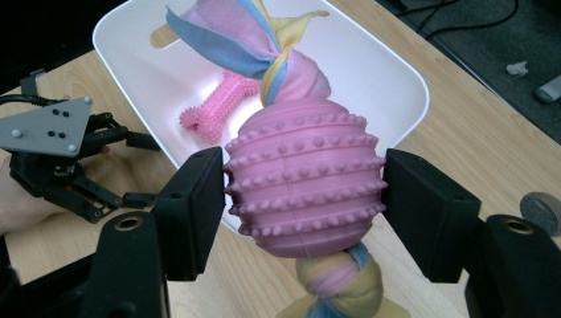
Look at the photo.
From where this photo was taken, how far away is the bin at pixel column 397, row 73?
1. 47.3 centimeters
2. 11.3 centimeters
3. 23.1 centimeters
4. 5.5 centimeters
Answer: 3. 23.1 centimeters
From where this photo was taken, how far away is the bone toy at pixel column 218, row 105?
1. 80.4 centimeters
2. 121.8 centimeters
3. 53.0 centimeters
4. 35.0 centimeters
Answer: 4. 35.0 centimeters
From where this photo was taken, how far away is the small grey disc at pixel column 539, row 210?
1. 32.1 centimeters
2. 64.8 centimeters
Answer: 1. 32.1 centimeters
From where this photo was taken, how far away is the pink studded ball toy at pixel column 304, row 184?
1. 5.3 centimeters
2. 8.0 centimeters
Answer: 2. 8.0 centimeters
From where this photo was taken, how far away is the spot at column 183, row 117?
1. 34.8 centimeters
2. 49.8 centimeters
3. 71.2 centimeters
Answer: 1. 34.8 centimeters
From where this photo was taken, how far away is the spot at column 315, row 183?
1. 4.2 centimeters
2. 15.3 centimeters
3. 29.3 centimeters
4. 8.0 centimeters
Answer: 4. 8.0 centimeters
